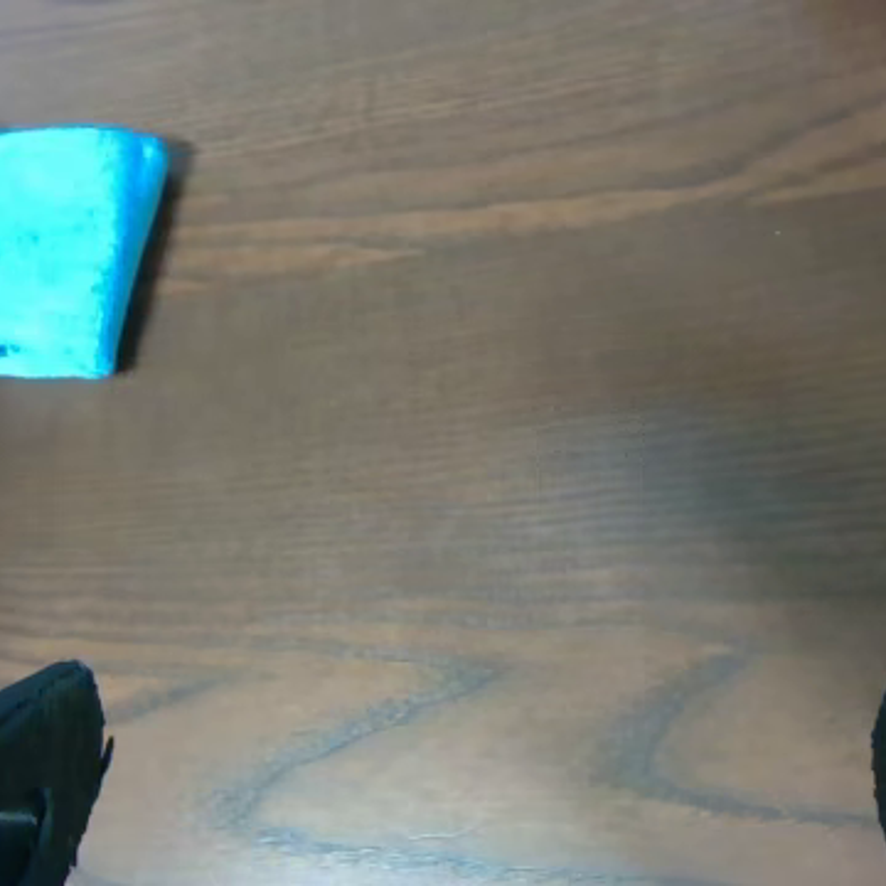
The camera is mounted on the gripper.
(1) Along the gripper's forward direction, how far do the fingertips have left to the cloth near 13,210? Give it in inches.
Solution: 11.9 in.
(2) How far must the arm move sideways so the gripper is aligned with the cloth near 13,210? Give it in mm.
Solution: 218 mm left.
